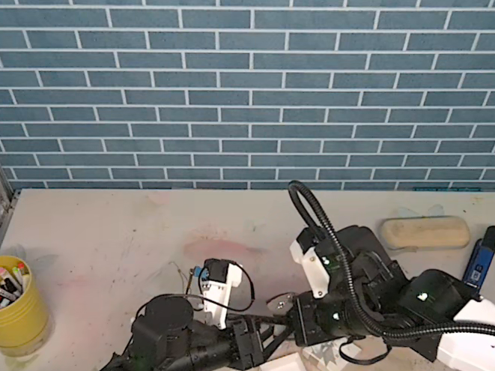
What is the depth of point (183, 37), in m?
0.982
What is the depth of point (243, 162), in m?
1.218
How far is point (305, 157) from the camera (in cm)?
119.9
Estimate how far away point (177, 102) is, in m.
1.092
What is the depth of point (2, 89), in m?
1.066
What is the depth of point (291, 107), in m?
1.101
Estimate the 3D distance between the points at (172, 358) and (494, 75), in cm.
81.7
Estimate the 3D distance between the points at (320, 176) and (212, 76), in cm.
34.5
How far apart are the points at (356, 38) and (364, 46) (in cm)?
2.3
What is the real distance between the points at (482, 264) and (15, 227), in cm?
96.1
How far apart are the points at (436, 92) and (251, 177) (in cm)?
42.3
